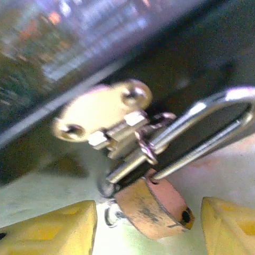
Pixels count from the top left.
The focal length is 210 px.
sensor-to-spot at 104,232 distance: 11.9 centimetres.
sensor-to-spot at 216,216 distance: 7.1 centimetres.
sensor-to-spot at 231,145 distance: 10.1 centimetres.
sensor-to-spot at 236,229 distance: 6.1 centimetres.
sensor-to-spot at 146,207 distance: 8.6 centimetres.
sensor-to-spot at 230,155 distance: 9.9 centimetres.
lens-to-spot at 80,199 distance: 10.5 centimetres.
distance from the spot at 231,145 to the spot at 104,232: 8.5 centimetres.
